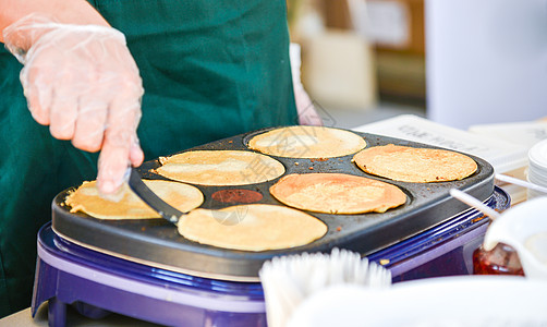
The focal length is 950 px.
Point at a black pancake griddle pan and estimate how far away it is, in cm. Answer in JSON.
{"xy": [248, 264], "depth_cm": 70.6}
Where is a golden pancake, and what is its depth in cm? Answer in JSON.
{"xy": [252, 227], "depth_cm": 76.1}
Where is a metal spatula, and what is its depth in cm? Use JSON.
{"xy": [153, 198], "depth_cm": 77.7}
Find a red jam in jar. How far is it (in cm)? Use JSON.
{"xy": [497, 261], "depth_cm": 70.4}
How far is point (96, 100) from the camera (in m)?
0.777
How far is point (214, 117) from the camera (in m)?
1.110
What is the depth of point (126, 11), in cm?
102.0
